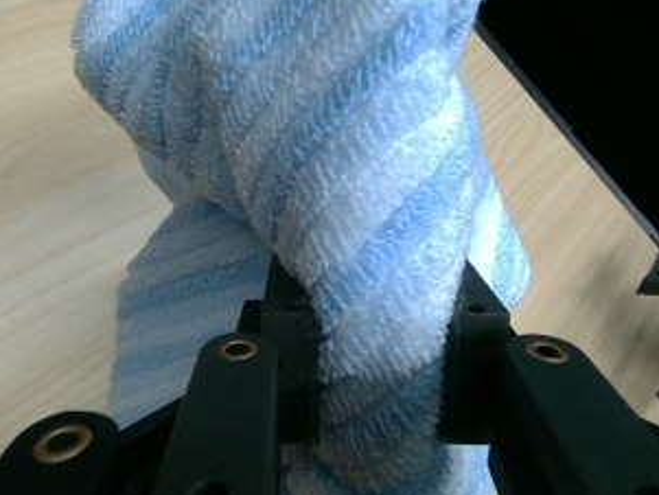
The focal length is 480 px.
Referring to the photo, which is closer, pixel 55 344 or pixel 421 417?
pixel 421 417

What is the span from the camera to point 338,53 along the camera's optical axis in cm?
7.4

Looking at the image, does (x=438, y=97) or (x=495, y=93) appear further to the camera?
(x=495, y=93)

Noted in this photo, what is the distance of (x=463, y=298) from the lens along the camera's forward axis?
8.3cm

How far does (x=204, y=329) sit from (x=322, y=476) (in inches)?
2.01

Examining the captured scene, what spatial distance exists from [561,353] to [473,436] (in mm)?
20

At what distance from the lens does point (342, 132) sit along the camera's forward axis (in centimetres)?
7.5

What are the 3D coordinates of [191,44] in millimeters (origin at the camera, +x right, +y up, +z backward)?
(-24, 36, -83)

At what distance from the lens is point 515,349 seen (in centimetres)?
7.4

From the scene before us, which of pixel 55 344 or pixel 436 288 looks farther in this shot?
pixel 55 344

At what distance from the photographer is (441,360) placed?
7.8 cm

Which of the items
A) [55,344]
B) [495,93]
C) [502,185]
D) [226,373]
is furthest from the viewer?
[495,93]

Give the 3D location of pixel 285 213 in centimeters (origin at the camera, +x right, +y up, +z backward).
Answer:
(-0.7, 0.6, -8.0)

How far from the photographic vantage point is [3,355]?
214 mm

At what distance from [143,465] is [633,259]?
0.466m

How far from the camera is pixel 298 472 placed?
0.086 meters

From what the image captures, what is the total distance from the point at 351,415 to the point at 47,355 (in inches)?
7.77

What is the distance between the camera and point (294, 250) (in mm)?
80

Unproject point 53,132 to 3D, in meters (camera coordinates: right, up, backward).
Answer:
(-0.152, 0.064, -0.258)

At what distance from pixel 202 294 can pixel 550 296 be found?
0.318 meters

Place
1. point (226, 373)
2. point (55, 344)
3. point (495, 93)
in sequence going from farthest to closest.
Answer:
point (495, 93), point (55, 344), point (226, 373)

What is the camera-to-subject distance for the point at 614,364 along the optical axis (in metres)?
0.368
